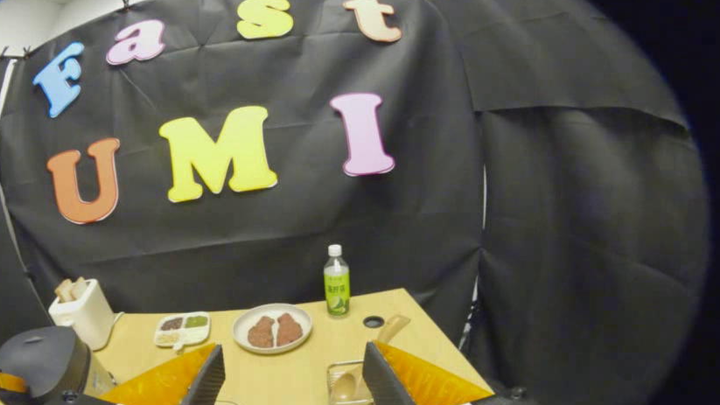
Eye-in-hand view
Query: Distance of pixel (200, 246) from the lens in centimetres? A rough figure will do. Just the number.
Result: 77
Query: Distance of the holder at (352, 395) from the lens in centimetres? A rough figure will do. Just the number.
Result: 33
Query: Distance of pixel (373, 215) from the lens in centimetres? A rough figure will do. Just the number.
Result: 94
Query: Distance of pixel (52, 260) from the lens in centimetres? A rough figure will do. Just the number.
Result: 50
Query: Distance of pixel (259, 248) from the lens in centimetres? A rough figure will do. Just the number.
Result: 83
Query: Distance of pixel (245, 359) from the lens in centimetres? A rough figure will do. Just the number.
Result: 49
Query: If you stretched a string from the holder at (352, 395) straight to pixel (524, 255), how long would it be in centimetres? A rough figure will do. Just the number.
Result: 82
